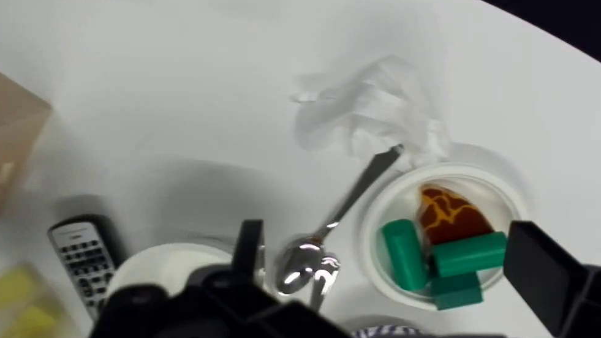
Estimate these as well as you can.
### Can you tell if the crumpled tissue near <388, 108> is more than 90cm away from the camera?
no

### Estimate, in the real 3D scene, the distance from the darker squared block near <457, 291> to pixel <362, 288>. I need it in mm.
95mm

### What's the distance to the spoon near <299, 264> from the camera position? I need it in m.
0.423m

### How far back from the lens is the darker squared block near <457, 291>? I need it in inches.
15.0in

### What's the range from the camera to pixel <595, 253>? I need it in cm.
41.5cm

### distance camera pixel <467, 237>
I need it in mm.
394mm

